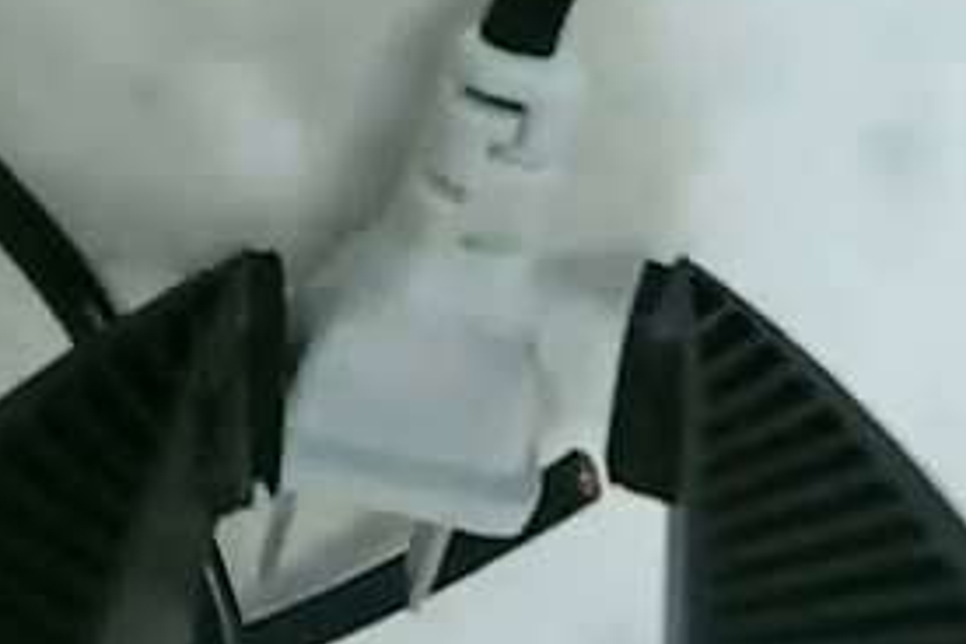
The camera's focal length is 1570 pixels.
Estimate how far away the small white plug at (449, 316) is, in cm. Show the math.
True span: about 1.9 cm
Edges: (298, 302), (535, 325)
Apparent span = sqrt((535 - 298)^2 + (325 - 302)^2) = 238 px
Distance = focal length * true span / apparent span = 1570 * 1.9 / 238 = 12.5 cm
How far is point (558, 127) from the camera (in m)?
0.116
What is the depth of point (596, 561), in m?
0.143
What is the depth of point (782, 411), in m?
0.108
